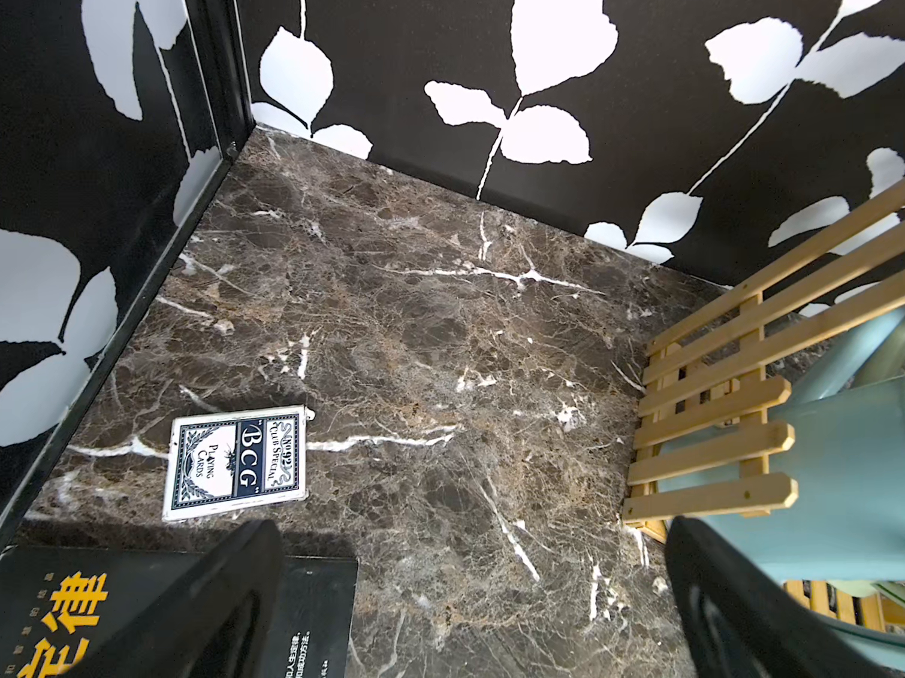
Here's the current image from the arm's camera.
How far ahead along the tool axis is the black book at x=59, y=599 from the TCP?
Around 7.6 cm to go.
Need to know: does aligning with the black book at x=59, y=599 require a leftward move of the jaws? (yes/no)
yes
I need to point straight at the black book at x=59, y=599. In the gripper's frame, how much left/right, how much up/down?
It's 24.1 cm to the left and 16.1 cm down.
